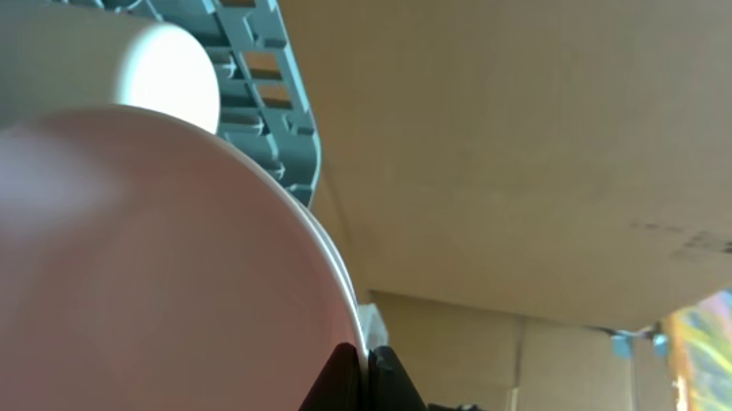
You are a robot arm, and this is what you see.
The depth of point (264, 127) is 387 millimeters.
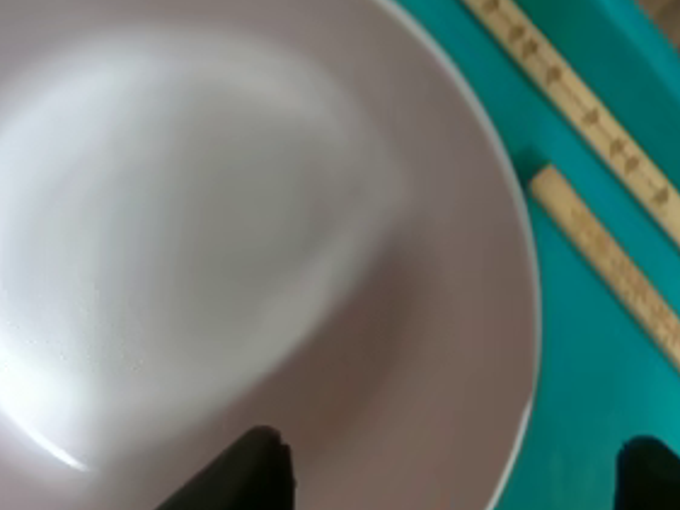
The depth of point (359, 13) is 111 millimeters.
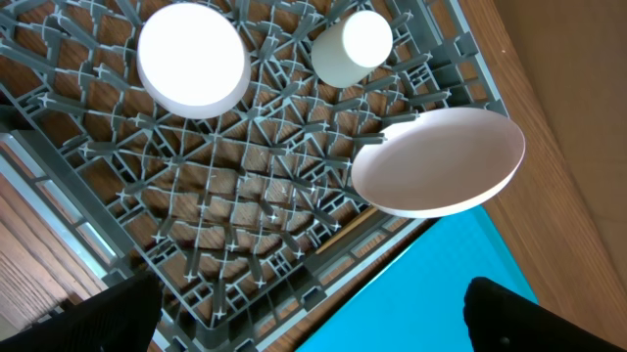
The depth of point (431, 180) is 344 millimeters.
